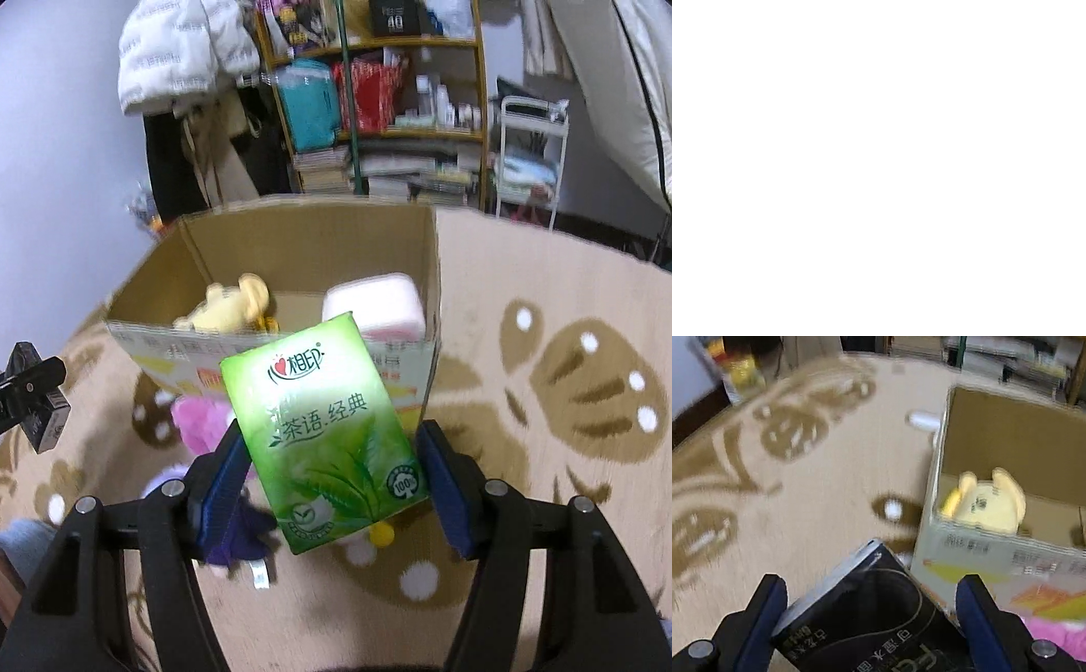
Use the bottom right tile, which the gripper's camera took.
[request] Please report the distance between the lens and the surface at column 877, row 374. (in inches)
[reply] 20.3 in
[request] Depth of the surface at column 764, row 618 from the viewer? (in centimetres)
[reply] 9.0 cm
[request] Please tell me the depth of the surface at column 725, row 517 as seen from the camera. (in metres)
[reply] 0.317 m
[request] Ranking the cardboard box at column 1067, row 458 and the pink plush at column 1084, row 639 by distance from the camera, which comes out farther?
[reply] The cardboard box
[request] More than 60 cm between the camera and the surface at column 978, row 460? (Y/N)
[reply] N
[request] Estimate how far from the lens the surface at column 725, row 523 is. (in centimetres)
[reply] 31.1 cm
